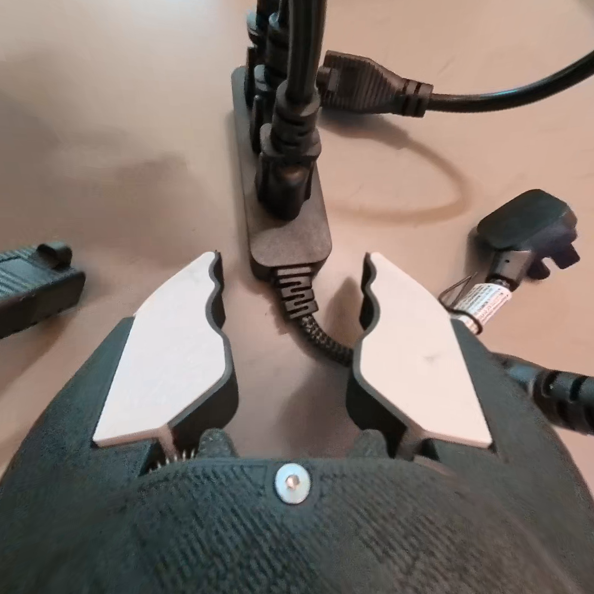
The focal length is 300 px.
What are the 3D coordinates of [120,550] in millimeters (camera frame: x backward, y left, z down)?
(-46, 25, 36)

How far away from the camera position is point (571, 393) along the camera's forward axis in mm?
97

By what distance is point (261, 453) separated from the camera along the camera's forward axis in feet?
0.451

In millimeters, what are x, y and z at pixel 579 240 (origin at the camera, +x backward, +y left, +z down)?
(-179, -168, -35)

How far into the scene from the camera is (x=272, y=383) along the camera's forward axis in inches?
5.68

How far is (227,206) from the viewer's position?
162mm

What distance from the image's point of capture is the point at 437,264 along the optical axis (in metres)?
0.167

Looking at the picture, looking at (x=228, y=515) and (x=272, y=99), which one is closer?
(x=228, y=515)

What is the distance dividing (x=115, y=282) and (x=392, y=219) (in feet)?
0.496

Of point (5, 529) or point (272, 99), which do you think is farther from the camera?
point (272, 99)

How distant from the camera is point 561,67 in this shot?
8.38 inches

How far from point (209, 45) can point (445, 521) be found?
257 mm

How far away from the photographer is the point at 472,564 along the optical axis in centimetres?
4.5

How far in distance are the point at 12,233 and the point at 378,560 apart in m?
0.196

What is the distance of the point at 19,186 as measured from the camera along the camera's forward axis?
0.152 metres

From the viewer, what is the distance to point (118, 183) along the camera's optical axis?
0.158m

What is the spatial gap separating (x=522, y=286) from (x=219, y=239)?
168 millimetres

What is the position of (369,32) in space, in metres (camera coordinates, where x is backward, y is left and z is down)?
(-0.203, -0.053, -0.192)

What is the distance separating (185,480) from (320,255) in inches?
4.15
